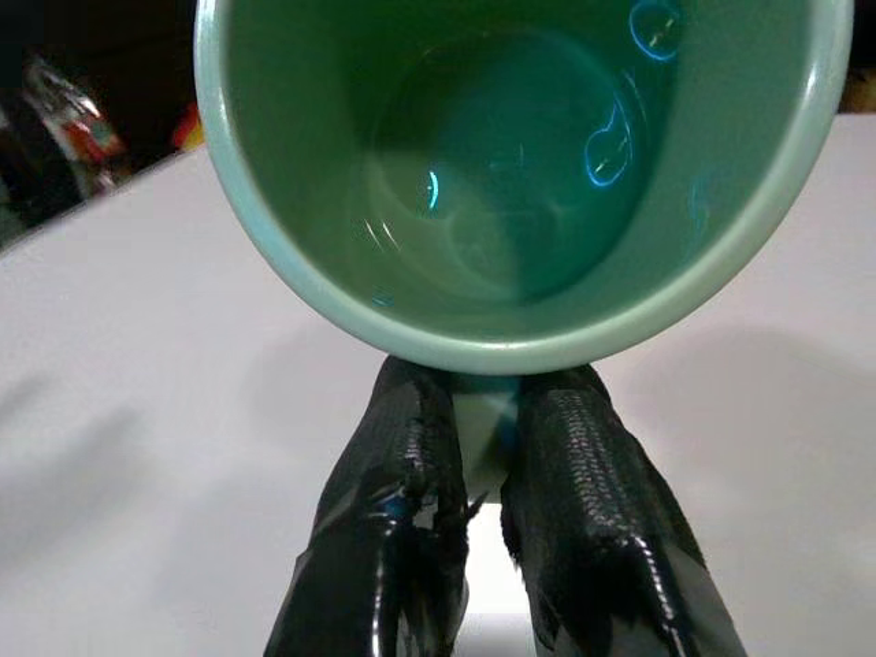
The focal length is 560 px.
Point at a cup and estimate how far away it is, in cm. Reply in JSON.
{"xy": [500, 185], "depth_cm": 13.2}
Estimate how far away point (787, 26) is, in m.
0.07
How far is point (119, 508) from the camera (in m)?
0.28
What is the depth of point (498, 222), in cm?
13.2
